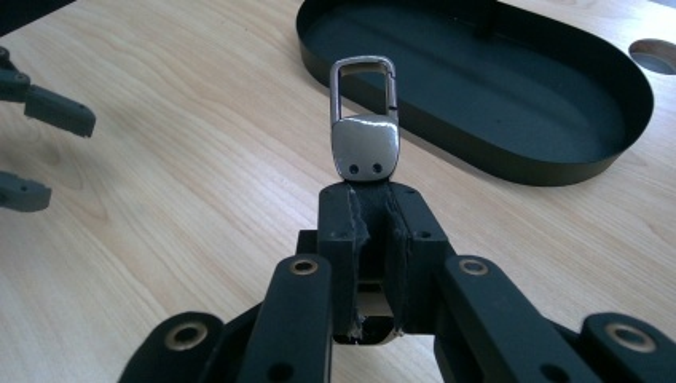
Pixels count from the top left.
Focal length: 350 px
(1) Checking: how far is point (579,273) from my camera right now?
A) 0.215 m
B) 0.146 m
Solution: A) 0.215 m
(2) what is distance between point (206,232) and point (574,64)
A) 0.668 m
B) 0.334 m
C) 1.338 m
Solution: B) 0.334 m
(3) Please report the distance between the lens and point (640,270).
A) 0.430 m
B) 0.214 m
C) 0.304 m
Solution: B) 0.214 m
